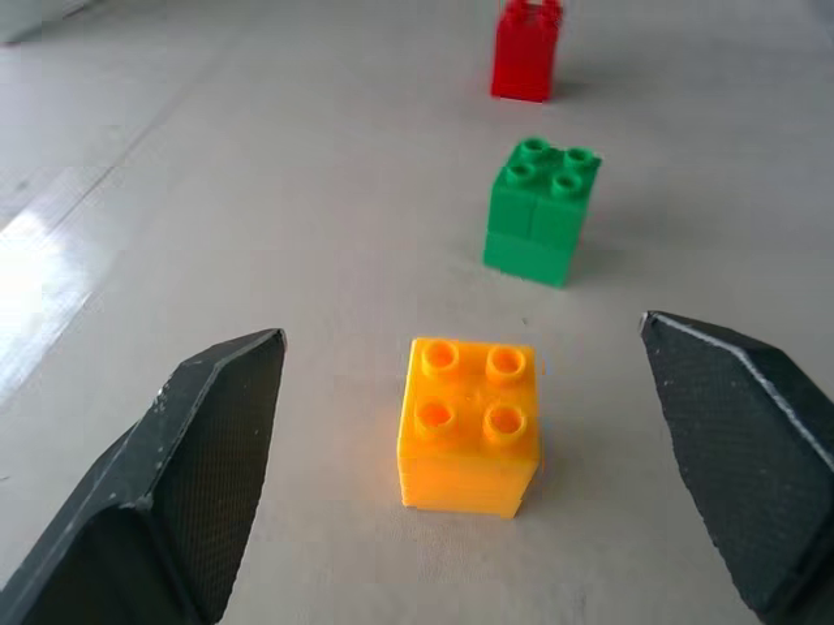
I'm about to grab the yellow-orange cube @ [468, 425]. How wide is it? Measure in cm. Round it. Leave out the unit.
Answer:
3
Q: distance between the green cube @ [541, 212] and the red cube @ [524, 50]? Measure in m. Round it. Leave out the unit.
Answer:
0.13
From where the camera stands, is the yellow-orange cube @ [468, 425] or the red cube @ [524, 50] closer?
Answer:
yellow-orange cube
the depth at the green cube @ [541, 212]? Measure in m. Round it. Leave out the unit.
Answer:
0.17
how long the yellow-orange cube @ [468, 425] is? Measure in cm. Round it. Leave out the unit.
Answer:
4
